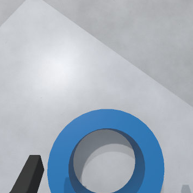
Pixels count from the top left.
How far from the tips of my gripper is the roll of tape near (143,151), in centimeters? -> ~7 centimeters
